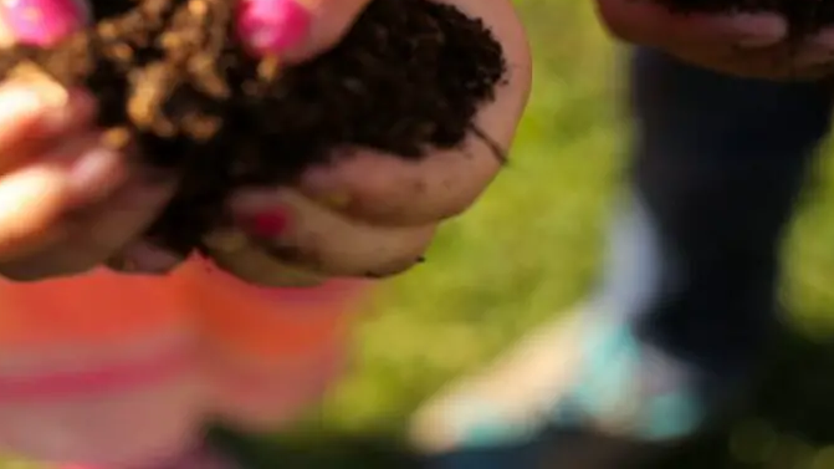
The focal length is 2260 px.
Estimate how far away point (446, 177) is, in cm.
65.7
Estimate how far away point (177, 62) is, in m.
0.626
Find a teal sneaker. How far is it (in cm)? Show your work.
Pixel: (569, 404)
Endpoints: (410, 423), (735, 388)
Size in the image = sqrt((735 - 410)^2 + (423 - 388)^2) = 327 px
Real size ≈ 17.0 cm
Depth = focal length * real size / size in the image = 2260 * 17.0 / 327 = 117.5 cm
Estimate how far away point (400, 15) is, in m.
0.671
